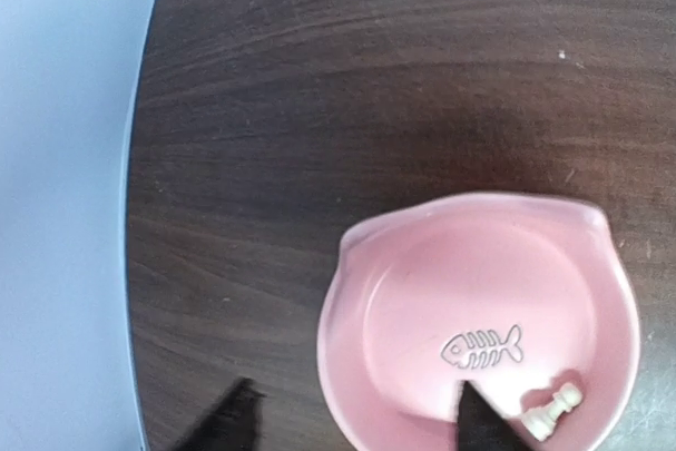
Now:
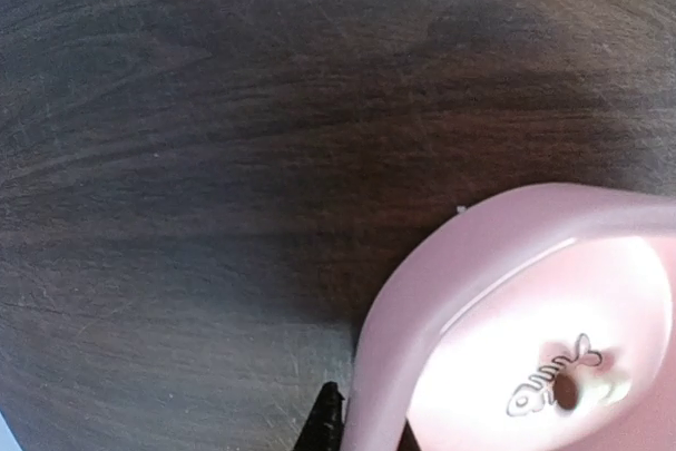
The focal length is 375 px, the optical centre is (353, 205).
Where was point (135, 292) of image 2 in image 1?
[338, 107]
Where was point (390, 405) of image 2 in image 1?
moved
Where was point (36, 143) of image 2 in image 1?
[277, 19]
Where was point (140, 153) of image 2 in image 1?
[365, 20]
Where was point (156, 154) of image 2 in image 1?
[376, 20]
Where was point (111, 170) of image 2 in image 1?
[341, 30]
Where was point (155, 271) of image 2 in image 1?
[360, 90]
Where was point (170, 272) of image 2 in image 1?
[372, 90]
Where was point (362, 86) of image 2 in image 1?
out of view
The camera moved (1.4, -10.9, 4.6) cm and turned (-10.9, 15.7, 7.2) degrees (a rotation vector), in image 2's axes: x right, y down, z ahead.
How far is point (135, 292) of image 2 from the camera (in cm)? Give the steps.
Same point in image 1: (338, 107)
Lens distortion: too large to triangulate
Estimated depth ≈ 11.7 cm
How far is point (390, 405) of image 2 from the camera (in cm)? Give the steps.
Same point in image 1: it moved, so can't triangulate
Estimated depth ≈ 6.3 cm
